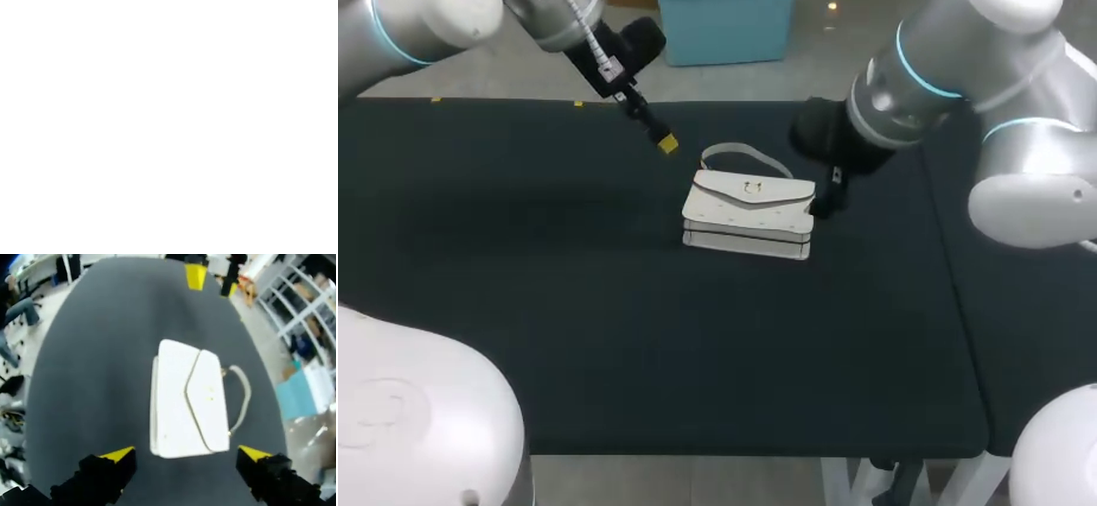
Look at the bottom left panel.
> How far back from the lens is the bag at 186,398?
8.8 in
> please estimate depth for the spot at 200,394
9.1 in
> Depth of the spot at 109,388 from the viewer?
10.2 in
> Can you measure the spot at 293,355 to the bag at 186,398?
117.3 in
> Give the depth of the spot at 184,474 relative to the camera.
8.5 in
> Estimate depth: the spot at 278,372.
65.9 in
